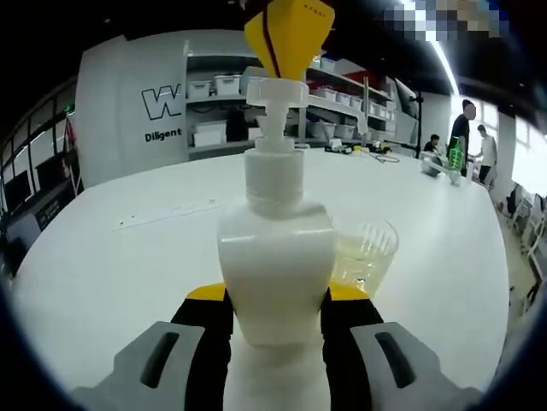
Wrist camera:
Input: Pixel (181,176) and pixel (425,134): which is further from the camera?
Output: Pixel (425,134).
Input: Work out how far pixel (262,194) is from the camera's viewpoint. No need to be exact.
Output: Around 0.08 m.
Input: How far away does pixel (244,56) sit from the point where this was shot? No need to be exact.
Output: Around 1.56 m.
